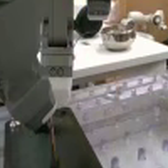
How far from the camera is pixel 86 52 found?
748 mm

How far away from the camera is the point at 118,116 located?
25.4 cm

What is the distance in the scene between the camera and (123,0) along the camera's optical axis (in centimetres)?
269.9

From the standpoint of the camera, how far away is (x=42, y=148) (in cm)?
19.7

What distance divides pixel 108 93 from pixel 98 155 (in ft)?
0.364

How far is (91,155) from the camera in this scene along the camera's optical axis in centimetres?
18.4

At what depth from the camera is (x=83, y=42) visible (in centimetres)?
86.6

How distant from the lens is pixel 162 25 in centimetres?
268.5

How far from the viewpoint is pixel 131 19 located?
2.562 m

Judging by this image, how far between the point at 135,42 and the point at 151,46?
64 millimetres

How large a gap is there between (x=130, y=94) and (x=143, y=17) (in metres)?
2.450

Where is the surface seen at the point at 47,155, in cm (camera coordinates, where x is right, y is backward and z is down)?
(-2.9, -18.9, 4.3)

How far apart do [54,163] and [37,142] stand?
0.057 meters

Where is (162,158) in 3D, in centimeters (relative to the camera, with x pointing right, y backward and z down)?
(6.4, -19.1, 4.6)

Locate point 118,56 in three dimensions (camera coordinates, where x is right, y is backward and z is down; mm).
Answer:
(105, -698, -65)

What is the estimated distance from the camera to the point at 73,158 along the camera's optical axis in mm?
182

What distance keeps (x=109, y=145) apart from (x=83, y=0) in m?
0.889
